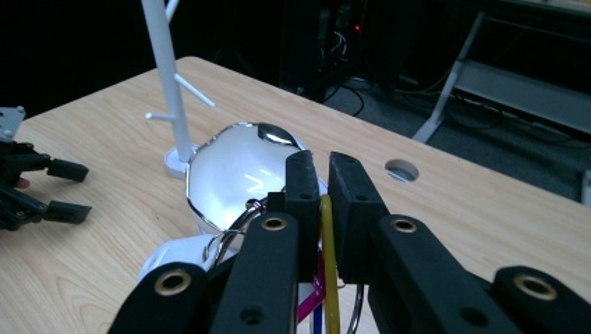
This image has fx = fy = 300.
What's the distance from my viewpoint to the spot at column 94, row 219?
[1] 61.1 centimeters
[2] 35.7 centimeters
2
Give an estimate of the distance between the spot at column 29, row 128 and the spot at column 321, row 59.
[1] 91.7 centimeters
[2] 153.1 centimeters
2
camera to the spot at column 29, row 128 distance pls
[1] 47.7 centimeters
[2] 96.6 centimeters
1
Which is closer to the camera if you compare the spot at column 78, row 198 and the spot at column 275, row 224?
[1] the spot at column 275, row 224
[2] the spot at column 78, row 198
1
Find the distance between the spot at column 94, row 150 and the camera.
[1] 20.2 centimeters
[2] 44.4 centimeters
2
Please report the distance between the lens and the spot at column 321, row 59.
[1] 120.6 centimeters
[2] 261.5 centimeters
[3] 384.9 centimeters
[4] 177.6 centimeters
4
